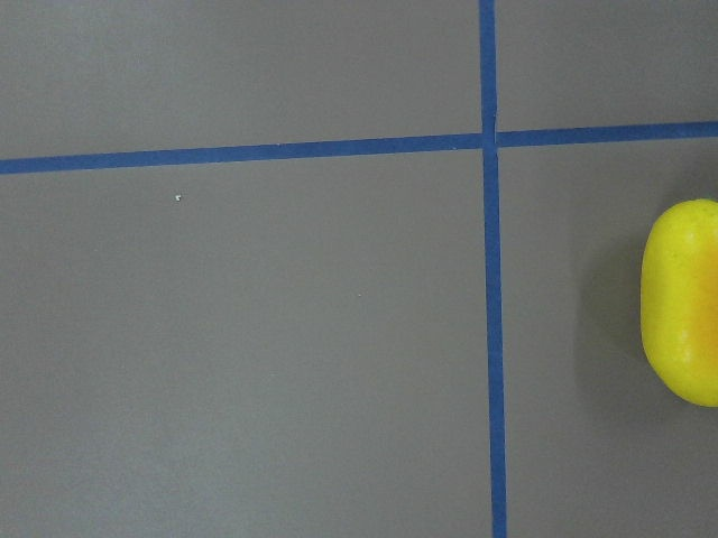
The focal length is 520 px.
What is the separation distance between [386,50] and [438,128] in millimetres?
61

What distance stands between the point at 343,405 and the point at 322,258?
0.333 feet

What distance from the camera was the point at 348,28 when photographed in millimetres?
340

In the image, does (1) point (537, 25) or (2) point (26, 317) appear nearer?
(1) point (537, 25)

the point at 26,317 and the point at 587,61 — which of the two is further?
the point at 26,317

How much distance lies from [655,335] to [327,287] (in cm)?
20.0

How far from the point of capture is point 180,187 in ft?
1.164

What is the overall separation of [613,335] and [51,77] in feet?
1.365

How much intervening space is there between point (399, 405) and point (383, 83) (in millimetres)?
215

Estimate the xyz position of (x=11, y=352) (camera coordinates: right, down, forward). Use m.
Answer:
(-0.246, 0.058, 0.367)

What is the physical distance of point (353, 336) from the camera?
1.157 feet

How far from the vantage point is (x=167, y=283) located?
0.359 m

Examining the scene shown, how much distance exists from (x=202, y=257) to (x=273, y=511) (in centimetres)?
18.3

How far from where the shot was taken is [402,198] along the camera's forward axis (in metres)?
0.345

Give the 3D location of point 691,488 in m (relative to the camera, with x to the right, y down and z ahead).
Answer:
(0.220, 0.144, 0.342)

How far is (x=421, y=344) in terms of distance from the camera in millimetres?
350

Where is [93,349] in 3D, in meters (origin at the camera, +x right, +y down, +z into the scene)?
(-0.186, 0.055, 0.365)

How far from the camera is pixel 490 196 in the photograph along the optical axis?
34.0cm

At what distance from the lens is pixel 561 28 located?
0.331 metres

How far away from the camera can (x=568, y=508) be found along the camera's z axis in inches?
13.64
